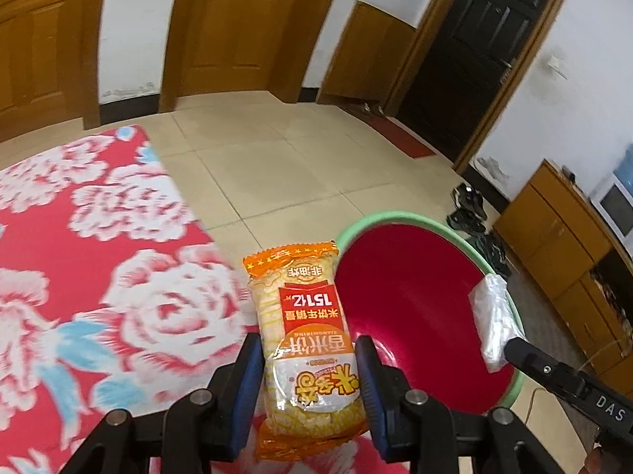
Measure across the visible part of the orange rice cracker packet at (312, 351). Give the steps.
Real span: about 3.6 cm
Edge pixels: (263, 354), (354, 349)
Span in pixels = sqrt((354 - 263)^2 + (354 - 349)^2) = 91 px
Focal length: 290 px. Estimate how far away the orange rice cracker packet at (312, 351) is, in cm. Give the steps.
Depth = focal length * real span / span in pixels = 290 * 3.6 / 91 = 11.5 cm
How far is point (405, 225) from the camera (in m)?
0.328
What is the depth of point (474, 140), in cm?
182.6
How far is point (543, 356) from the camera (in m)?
0.141
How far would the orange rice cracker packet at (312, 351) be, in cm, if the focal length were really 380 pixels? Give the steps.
Depth = focal length * real span / span in pixels = 380 * 3.6 / 91 = 15.0 cm
